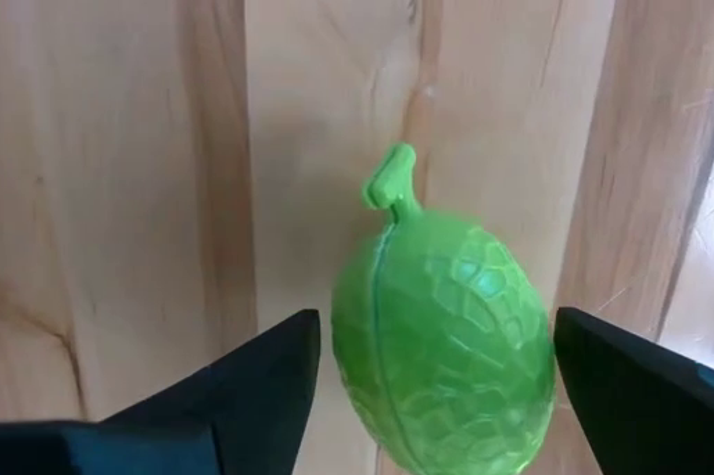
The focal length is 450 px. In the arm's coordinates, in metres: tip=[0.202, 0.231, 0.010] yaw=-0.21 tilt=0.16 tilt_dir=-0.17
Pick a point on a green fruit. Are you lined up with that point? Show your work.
Green fruit: at (441, 352)
Where the gripper would land: (440, 327)
Gap right in the image ~ -0.004 m
Gap up in the image ~ 0.004 m
Image right, in the arm's axes = (cos(yaw), sin(yaw)) = (cos(-0.21), sin(-0.21)) = (0.978, -0.208)
Image up, in the arm's axes = (-sin(yaw), cos(yaw)) = (0.208, 0.978)
Move = gap right * image right + gap up * image up = -0.004 * (0.978, -0.208) + 0.004 * (0.208, 0.978) = (-0.003, 0.005) m
New position = tip + move = (0.202, 0.231) + (-0.003, 0.005) = (0.199, 0.236) m
Length of the move = sqrt((-0.003)**2 + 0.005**2) = 0.006 m
Lined up (within 0.02 m)? 0.006 < 0.02, so yes
